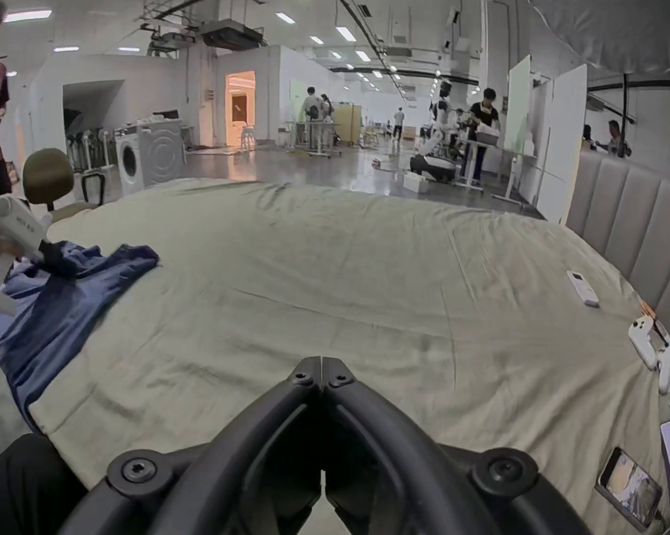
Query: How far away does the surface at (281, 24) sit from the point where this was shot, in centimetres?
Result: around 541.1 centimetres
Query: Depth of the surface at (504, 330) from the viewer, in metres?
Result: around 0.376 metres
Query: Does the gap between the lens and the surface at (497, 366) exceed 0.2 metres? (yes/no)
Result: yes
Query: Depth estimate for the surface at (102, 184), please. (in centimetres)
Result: around 113.7 centimetres
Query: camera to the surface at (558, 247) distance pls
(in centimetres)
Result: around 66.9 centimetres
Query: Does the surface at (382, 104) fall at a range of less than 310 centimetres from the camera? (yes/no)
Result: no
